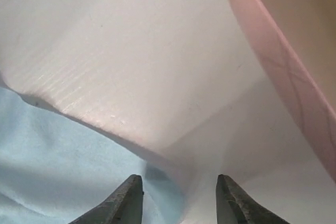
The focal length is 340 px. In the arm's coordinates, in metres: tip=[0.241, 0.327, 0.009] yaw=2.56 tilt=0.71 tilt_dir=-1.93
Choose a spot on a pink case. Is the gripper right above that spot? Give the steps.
Pink case: at (319, 138)
Where the gripper would land: (180, 178)
Error right in the picture ≈ 0.049 m
Error up in the picture ≈ 0.030 m
Picture right, in the arm's axes = (cos(yaw), sin(yaw)) = (cos(2.56), sin(2.56)) = (-0.836, 0.549)
Picture up, in the arm's axes = (-sin(yaw), cos(yaw)) = (-0.549, -0.836)
Move = error right × picture right + error up × picture up = 0.049 × (-0.836, 0.549) + 0.030 × (-0.549, -0.836) = (-0.057, 0.002) m
Target = tip + move = (0.241, 0.327) + (-0.057, 0.002) = (0.184, 0.329) m
Distance to move = √((-0.057)² + 0.002²) = 0.057 m
Lined up (within 0.02 m)? 0.057 ≥ 0.02, so no
